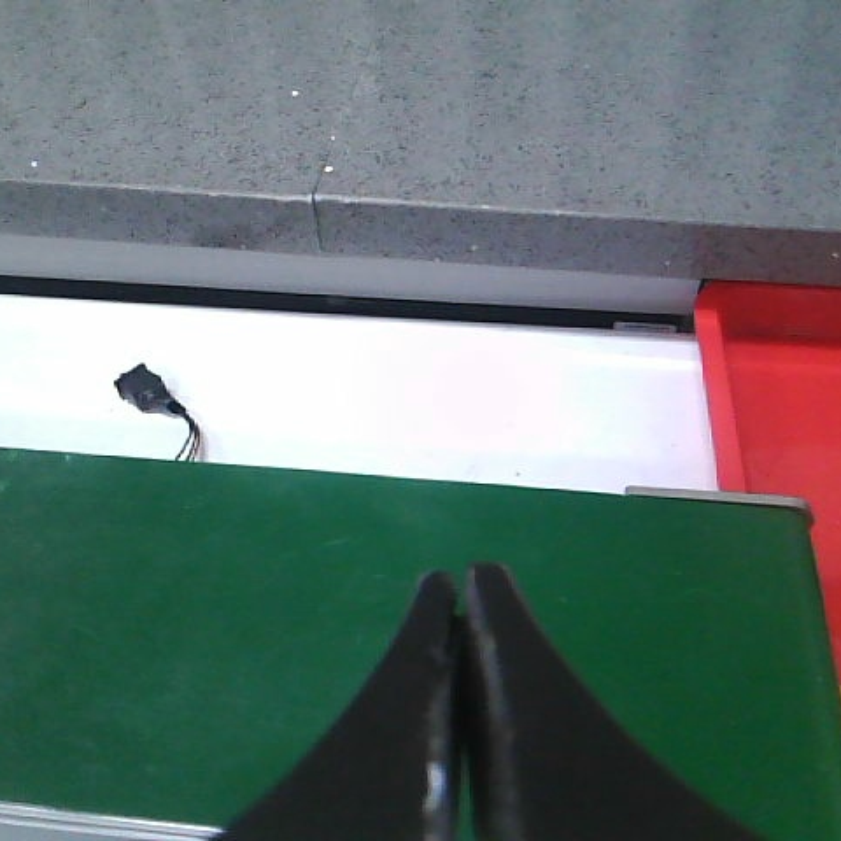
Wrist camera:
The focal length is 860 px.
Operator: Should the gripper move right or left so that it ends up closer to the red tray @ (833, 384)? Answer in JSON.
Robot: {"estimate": "right"}
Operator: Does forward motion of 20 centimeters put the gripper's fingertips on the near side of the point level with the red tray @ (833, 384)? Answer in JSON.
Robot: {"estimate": true}
